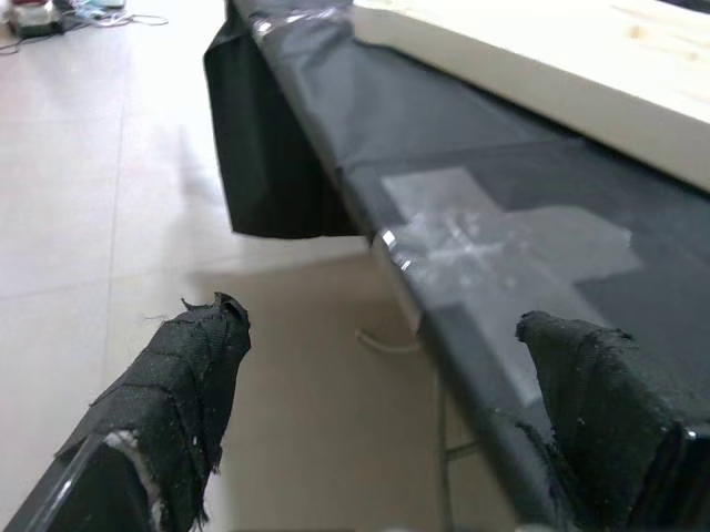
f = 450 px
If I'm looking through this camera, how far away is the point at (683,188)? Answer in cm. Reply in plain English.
It's about 25.8 centimeters away.
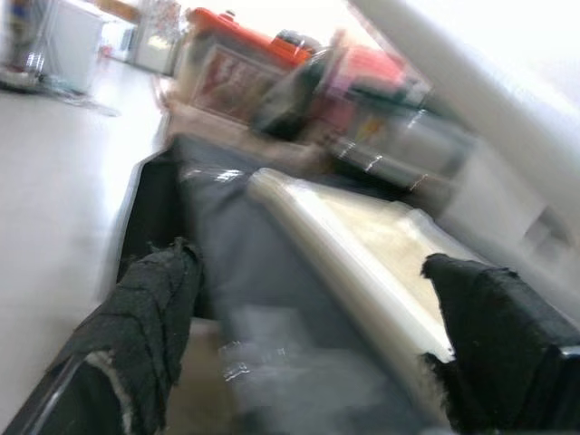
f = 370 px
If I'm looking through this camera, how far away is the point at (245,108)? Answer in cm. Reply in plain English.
It's about 111.7 centimeters away.
